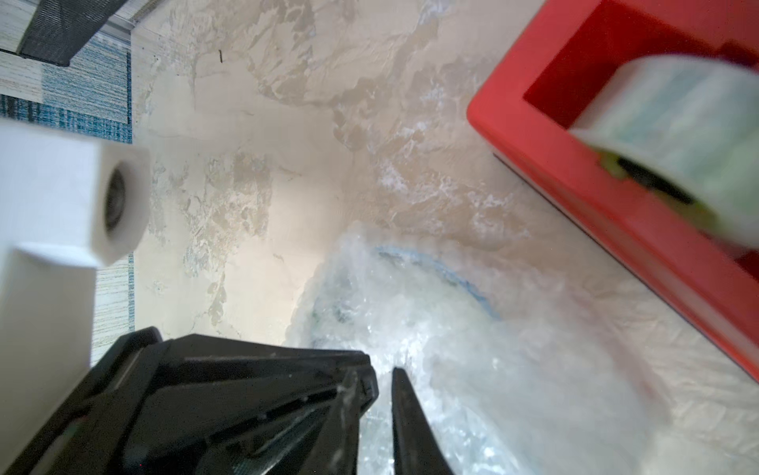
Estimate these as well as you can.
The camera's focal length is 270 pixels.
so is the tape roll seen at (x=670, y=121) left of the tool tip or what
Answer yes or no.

No

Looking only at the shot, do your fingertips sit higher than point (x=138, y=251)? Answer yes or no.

No

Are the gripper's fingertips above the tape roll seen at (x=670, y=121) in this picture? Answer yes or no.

No

